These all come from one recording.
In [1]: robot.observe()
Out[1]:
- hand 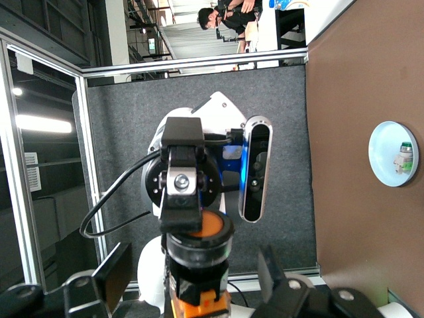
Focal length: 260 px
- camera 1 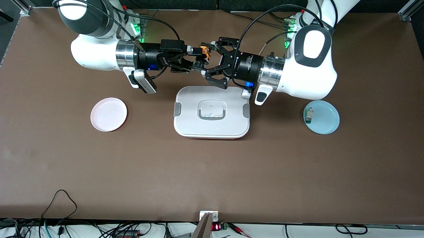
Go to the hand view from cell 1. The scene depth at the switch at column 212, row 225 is 0.149m.
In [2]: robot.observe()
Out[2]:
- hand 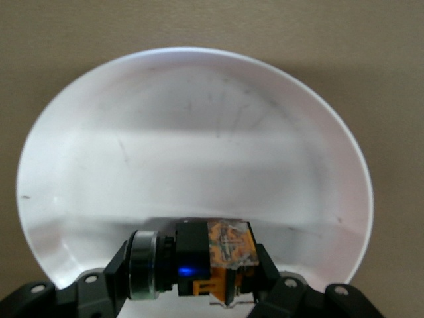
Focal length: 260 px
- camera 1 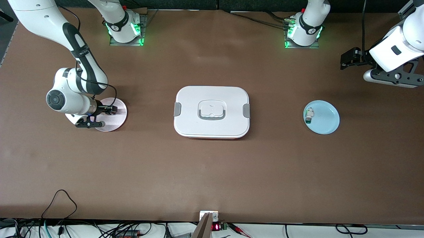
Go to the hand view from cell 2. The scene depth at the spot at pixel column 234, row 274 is 0.119m.
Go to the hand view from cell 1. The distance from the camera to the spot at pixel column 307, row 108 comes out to 1.358m.
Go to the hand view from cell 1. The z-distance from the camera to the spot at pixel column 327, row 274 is 1.276m.
